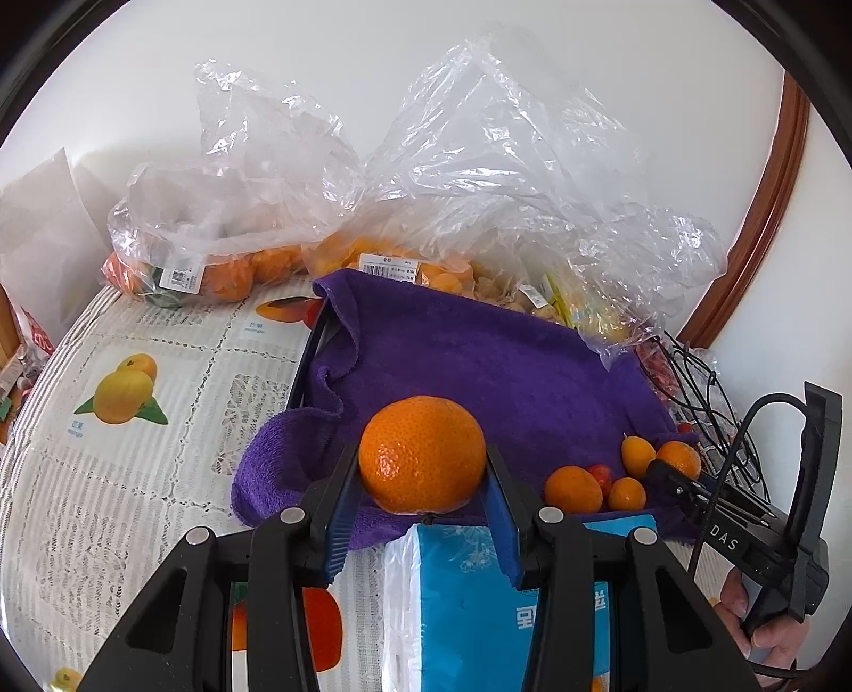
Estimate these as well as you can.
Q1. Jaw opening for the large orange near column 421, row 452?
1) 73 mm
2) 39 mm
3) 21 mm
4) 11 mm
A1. 2

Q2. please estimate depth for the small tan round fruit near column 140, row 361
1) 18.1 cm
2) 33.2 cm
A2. 1

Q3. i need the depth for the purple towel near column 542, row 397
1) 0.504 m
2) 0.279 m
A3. 2

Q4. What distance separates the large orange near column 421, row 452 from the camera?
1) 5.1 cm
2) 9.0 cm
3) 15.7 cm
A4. 2

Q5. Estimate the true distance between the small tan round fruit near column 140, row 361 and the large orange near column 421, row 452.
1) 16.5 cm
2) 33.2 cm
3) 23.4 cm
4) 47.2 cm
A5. 3

